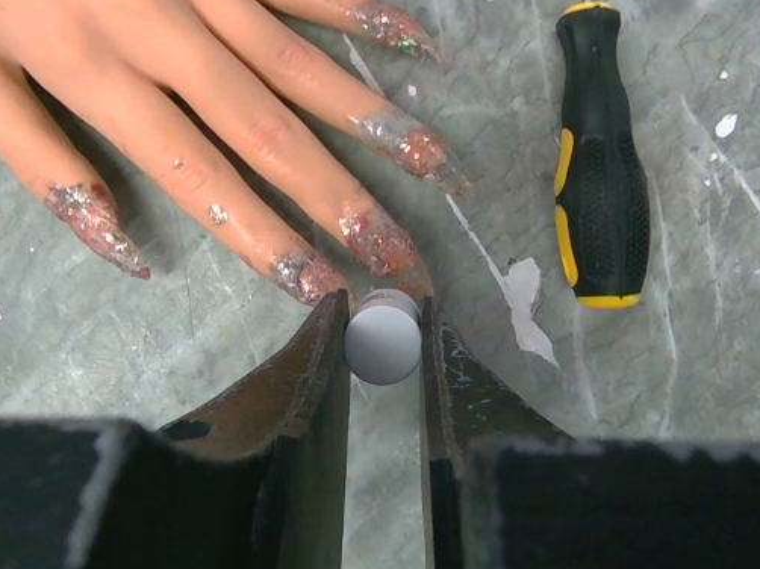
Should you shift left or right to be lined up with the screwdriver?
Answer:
right
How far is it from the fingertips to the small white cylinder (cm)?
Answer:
2.3 cm
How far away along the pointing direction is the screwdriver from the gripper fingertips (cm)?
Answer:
3.9 cm
